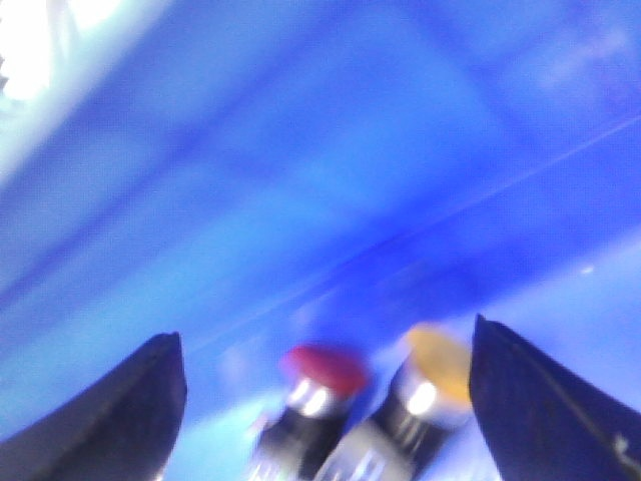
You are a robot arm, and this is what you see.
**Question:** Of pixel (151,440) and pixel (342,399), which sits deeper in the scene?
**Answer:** pixel (342,399)

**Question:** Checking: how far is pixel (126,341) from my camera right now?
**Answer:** 26.7 cm

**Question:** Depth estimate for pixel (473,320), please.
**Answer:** 21.1 cm

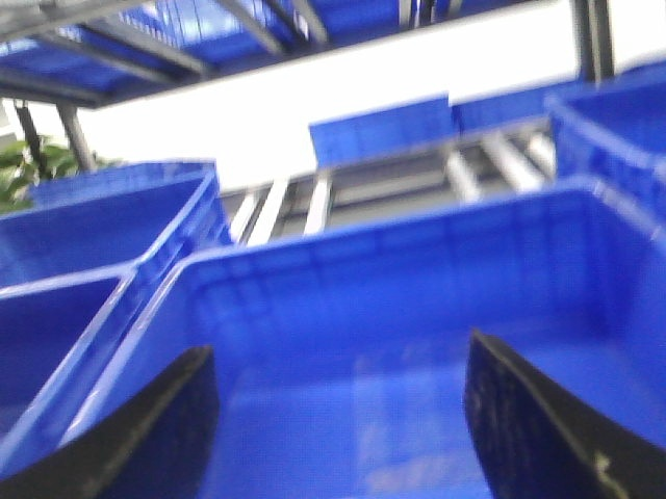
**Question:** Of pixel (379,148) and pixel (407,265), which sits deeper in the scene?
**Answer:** pixel (379,148)

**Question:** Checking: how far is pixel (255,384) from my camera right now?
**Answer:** 58.5 cm

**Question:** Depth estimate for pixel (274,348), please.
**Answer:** 58.7 cm

